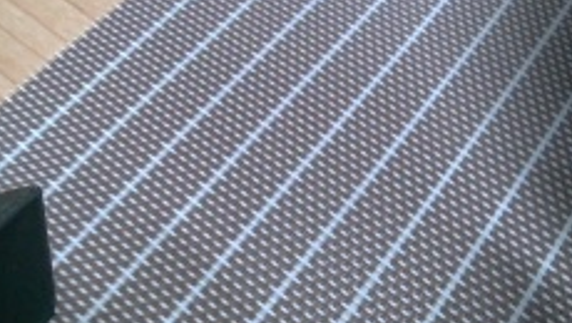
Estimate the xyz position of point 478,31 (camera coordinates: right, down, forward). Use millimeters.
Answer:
(47, -32, 135)

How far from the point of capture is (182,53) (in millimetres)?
129

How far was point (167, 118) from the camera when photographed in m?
0.121

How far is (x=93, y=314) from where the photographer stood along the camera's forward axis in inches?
3.96

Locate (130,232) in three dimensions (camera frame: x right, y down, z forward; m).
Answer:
(-0.032, 0.014, 0.108)

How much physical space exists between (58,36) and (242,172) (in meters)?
0.059

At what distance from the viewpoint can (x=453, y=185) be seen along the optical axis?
0.379 ft

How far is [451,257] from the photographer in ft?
0.355

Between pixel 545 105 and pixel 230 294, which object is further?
pixel 545 105

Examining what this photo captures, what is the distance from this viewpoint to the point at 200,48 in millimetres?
130

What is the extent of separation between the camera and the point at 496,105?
0.410ft

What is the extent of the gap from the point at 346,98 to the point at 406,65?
17mm

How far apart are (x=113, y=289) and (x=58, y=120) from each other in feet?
0.137

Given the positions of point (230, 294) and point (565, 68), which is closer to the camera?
point (230, 294)

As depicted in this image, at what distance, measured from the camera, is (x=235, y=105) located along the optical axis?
0.123m

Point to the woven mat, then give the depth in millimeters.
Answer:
(299, 185), 114 millimeters
